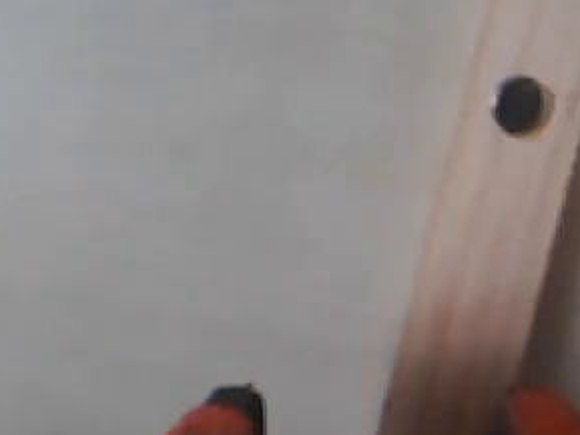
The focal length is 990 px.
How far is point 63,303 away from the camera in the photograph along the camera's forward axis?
0.15m

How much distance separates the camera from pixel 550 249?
0.404ft

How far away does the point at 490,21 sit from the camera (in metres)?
0.12

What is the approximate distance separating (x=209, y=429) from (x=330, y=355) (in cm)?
4.1

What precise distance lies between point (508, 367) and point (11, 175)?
7.5cm

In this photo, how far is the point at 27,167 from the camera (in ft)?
0.48

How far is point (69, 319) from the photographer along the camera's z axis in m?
0.15

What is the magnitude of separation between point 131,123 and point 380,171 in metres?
0.04

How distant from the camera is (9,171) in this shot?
0.15 m

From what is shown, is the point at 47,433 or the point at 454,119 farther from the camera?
the point at 47,433

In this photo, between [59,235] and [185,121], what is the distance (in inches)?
1.00

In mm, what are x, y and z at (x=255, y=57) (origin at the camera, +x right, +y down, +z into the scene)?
(-5, -22, 136)

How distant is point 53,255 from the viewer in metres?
0.15

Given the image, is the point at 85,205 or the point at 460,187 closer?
the point at 460,187

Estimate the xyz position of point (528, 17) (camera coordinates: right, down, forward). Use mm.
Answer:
(29, -25, 119)

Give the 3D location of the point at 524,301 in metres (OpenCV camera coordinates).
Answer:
(0.030, 0.011, 0.124)

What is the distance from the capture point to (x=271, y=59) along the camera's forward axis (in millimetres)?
136

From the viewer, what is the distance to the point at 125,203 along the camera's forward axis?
0.472 ft

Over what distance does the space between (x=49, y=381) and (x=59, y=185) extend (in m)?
0.03

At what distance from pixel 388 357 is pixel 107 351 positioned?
0.04 metres
